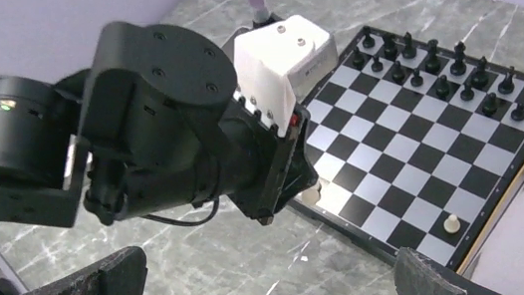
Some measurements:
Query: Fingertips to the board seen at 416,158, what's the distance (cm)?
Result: Approximately 39.0 cm
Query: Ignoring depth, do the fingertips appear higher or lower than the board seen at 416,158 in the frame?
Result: Lower
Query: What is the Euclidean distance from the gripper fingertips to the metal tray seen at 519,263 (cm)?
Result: Approximately 37.1 cm
